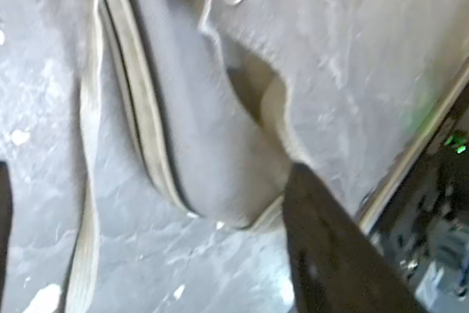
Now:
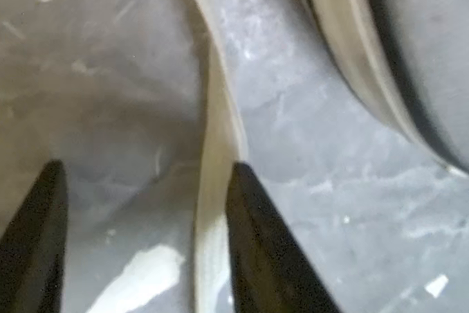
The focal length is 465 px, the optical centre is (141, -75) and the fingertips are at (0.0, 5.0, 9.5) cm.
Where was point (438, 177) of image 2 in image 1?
[183, 227]
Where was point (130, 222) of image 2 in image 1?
[38, 271]
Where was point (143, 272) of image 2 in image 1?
[39, 304]
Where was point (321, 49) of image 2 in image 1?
[139, 162]
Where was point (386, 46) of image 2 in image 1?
[168, 159]
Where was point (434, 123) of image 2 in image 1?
[183, 191]
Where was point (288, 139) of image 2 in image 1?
[119, 212]
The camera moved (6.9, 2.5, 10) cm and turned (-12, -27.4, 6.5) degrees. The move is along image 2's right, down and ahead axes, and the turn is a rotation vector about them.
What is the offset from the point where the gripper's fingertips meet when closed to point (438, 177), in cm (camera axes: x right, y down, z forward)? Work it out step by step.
Same point in image 1: (183, 227)
Lens distortion: small, but non-square pixels can throw off triangulation
Depth by eye ≈ 11.3 cm
Right of the camera ≈ 7.2 cm
Down from the camera ≈ 5.7 cm
Offset = (right, down, depth) - fingertips = (7.2, 5.7, 11.3) - (0.0, 5.0, 9.5) = (7.2, 0.7, 1.8) cm
Between the fingers? no
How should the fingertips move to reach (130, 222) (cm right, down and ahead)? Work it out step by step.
Same point in image 1: (38, 271)
Lens distortion: small
With the camera's turn undone = (38, 271) rotated by (12, 27.4, -6.5) degrees = (296, 141)
Shift in x = 296 - 130 = 166 px
Pixels from centre = 296 - 141 = 155 px
Depth = (focal length * move right - pixels from centre * move ahead) / shift = (465 * 6.9 - 155 * 10) / 166 = (3208.5 - 1550) / 166 = 1658.5 / 166 = 10.0 cm
Right of the camera ≈ -0.2 cm
Down from the camera ≈ 6.0 cm
Offset = (right, down, depth) - fingertips = (-0.2, 6.0, 10.0) - (0.0, 5.0, 9.5) = (-0.2, 1.0, 0.5) cm
Between the fingers? maybe
